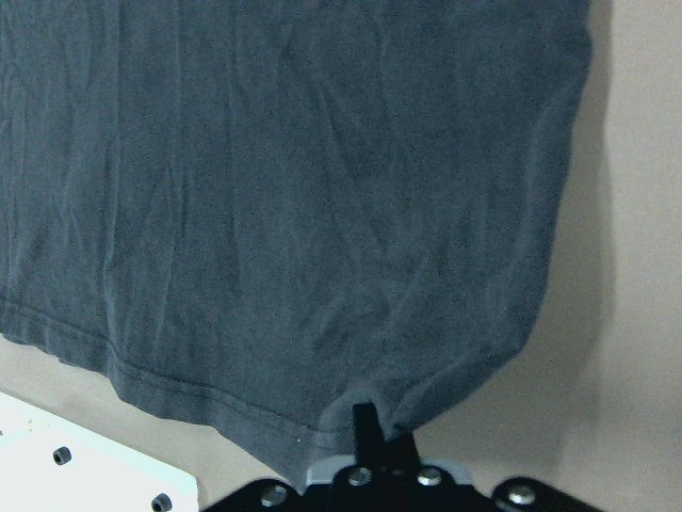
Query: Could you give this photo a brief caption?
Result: Robot gripper at the edge of dark fabric
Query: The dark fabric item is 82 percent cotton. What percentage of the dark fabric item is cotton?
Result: The dark fabric item is 82 percent cotton.
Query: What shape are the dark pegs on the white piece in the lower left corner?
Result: They look like short, rounded cylinders.
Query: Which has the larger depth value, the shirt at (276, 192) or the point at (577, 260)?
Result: the shirt at (276, 192)
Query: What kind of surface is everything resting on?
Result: A plain, pale beige surface
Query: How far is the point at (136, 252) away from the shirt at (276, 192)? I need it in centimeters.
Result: 8.7 cm
